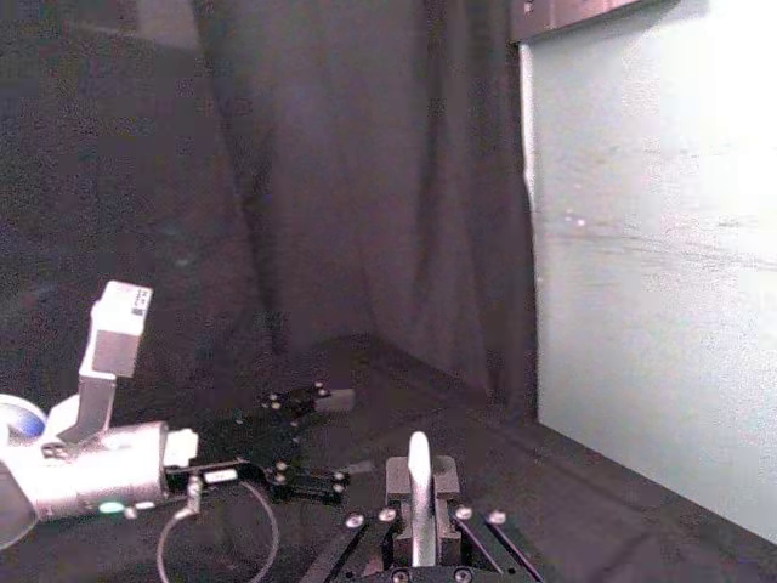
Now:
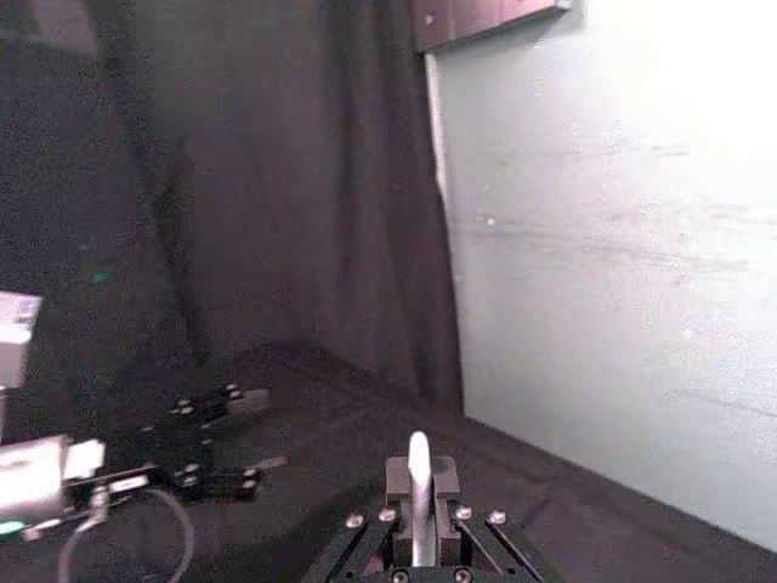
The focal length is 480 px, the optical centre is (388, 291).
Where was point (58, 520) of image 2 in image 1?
[153, 503]
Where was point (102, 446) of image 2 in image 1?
[197, 436]
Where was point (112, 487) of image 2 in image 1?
[205, 478]
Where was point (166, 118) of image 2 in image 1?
[258, 110]
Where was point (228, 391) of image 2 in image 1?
[316, 389]
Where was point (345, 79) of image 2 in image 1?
[434, 71]
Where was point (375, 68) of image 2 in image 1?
[466, 59]
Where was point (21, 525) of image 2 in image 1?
[122, 505]
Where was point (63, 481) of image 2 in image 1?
[162, 468]
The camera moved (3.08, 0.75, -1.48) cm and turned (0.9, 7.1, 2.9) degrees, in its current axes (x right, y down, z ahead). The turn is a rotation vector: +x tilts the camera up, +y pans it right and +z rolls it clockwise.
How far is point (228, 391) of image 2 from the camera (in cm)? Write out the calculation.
Same point in image 1: (316, 389)
Lens distortion: small
With the camera's turn undone = (316, 389) rotated by (-0.9, -7.1, -2.9) degrees = (259, 405)
Parallax in x = 259 − 228 = 31 px
Pixels from centre = 259 − 388 = -129 px
Depth = (focal length × move right − pixels from centre × move ahead) ÷ parallax = (480 × 3.08 − (-129) × (-1.48)) ÷ 31 = (1478.4 − 190.92) ÷ 31 = 1287.48 ÷ 31 = 41.5 cm
